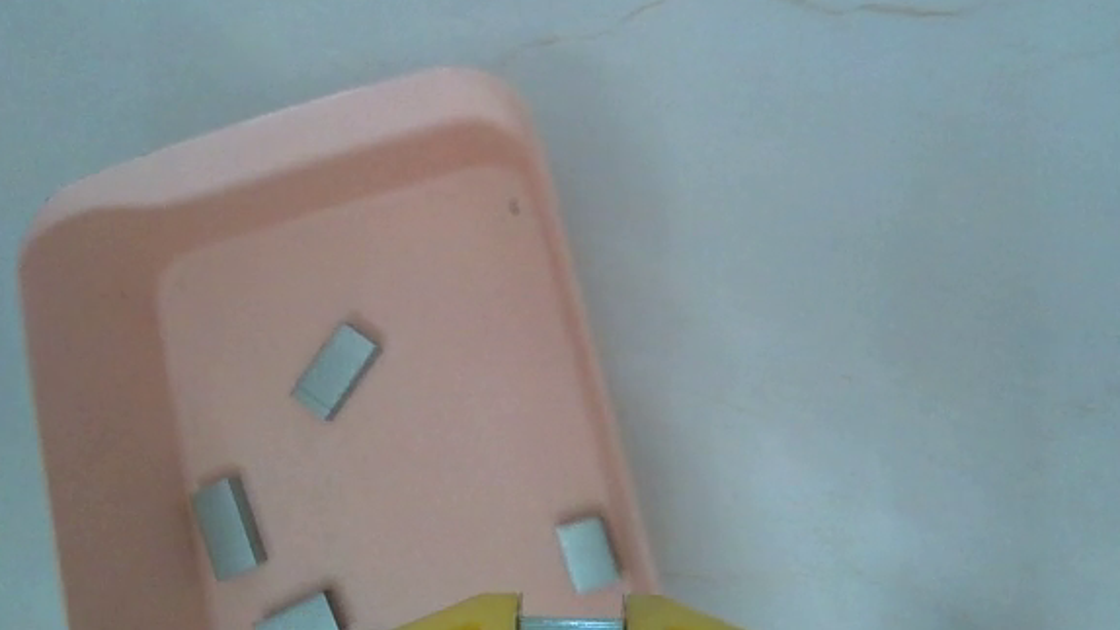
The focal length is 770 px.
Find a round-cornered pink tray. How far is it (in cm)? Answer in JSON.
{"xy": [188, 274], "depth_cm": 22.3}
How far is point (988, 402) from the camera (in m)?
0.195
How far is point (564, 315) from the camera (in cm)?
20.7
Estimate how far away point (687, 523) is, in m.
0.200
